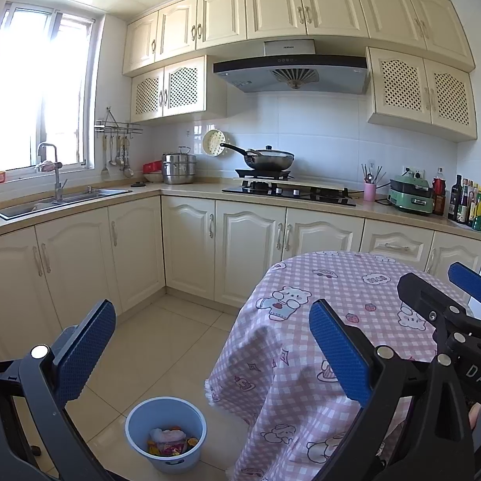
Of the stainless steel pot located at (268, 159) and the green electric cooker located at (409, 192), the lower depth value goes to the green electric cooker.
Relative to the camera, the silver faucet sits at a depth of 114.0 cm.
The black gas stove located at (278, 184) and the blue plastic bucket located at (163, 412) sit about 125.4 cm from each other.
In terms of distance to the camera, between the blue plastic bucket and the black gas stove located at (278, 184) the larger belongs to the black gas stove.
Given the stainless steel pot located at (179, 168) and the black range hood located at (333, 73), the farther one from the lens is the stainless steel pot.
